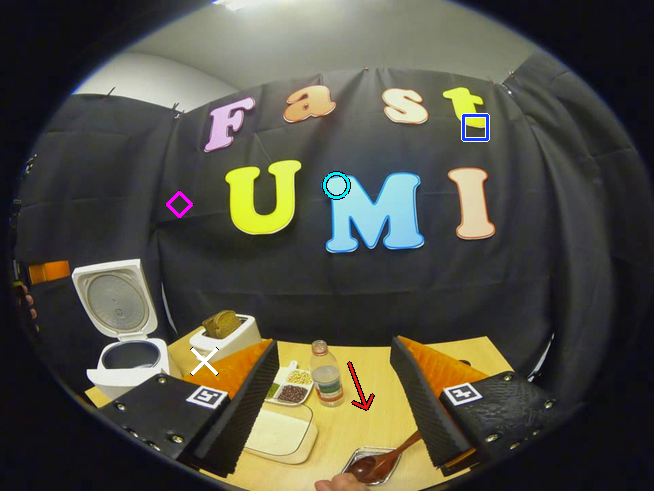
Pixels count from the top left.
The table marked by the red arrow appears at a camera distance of 34.8 cm.
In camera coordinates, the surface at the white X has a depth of 40.9 cm.
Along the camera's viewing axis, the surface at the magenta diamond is 84.4 cm out.
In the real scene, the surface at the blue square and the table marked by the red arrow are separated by 113.2 cm, point to point.
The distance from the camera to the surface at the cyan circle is 74.1 cm.
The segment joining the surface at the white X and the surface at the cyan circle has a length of 73.5 cm.
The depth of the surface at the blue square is 61.8 cm.
